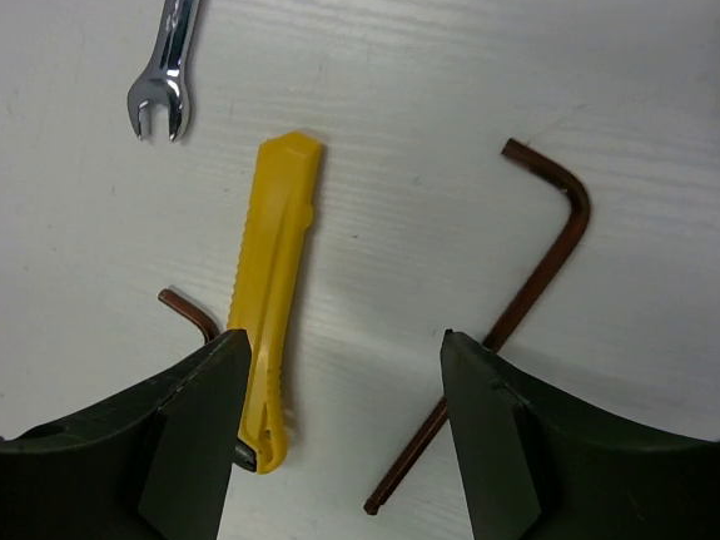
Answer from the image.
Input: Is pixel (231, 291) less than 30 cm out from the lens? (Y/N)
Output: Y.
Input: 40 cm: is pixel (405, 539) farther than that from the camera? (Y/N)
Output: N.
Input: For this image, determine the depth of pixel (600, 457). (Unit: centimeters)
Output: 5.4
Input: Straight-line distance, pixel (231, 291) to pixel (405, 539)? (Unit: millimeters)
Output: 118
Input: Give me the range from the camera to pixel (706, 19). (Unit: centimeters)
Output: 13.2
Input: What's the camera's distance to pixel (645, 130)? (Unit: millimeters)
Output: 141
